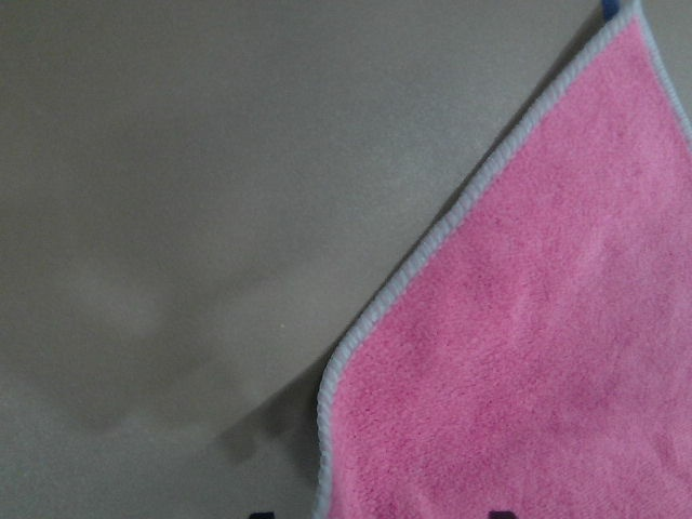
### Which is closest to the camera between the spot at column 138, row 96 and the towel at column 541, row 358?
spot at column 138, row 96

